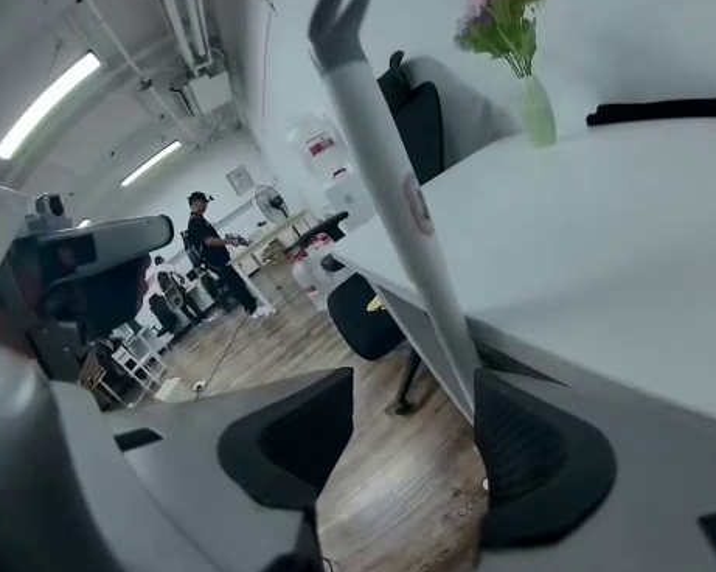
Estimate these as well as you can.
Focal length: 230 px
**Question:** Which is closest to the camera between point x=264, y=288 and point x=563, y=125?
**Answer:** point x=563, y=125

**Question:** farther from camera: point x=325, y=324 than point x=314, y=358? Return a boolean.
**Answer:** true

**Question:** Find the depth of point x=511, y=84. In meters, please.
**Answer:** 0.389 m

**Question:** For this image, determine the depth of point x=490, y=213. In meters, please.
**Answer:** 0.208 m

**Question:** Please compute the straight-line distance between point x=490, y=213 and point x=314, y=358. In meters, please.
**Answer:** 1.673 m

**Question:** How far away does point x=469, y=67 sit from the point where this was shot? In meters, please.
**Answer:** 0.447 m

**Question:** Calculate the distance from point x=511, y=84 to point x=563, y=125. In meters, please.
**Answer:** 0.174 m

